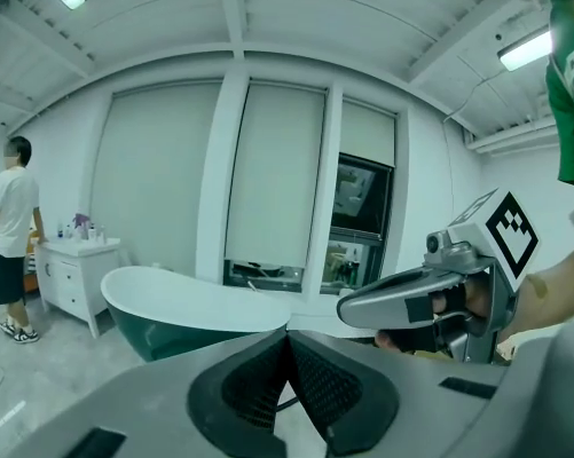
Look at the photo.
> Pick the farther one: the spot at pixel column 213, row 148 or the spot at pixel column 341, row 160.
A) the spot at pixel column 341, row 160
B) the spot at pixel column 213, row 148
A)
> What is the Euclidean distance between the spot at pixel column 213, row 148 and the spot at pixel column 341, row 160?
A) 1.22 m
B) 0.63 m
A)
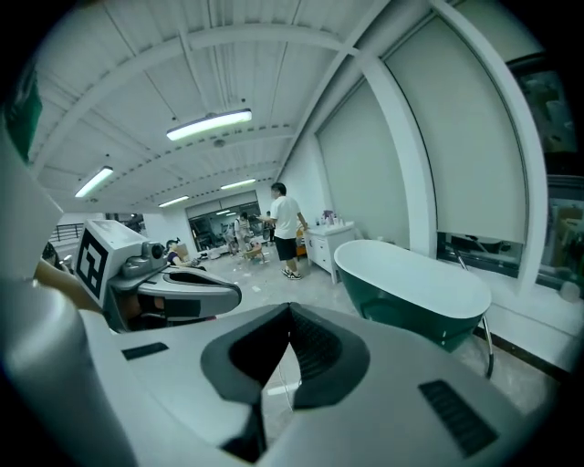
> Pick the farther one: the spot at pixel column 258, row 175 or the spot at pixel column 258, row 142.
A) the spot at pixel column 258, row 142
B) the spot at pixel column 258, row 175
B)
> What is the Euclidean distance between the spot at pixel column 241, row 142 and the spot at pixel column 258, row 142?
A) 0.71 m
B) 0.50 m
A)
